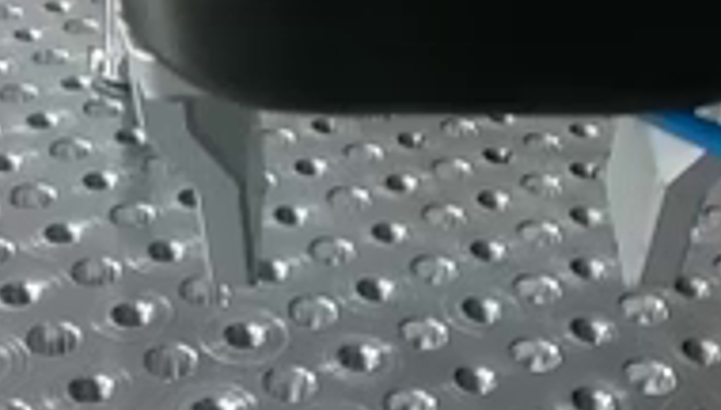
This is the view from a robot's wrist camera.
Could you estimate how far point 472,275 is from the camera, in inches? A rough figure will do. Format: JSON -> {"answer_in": 9}
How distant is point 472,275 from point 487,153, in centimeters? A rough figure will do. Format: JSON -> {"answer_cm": 5}
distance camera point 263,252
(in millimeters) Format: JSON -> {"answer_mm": 220}
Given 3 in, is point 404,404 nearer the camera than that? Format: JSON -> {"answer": false}
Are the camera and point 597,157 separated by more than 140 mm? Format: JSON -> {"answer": true}
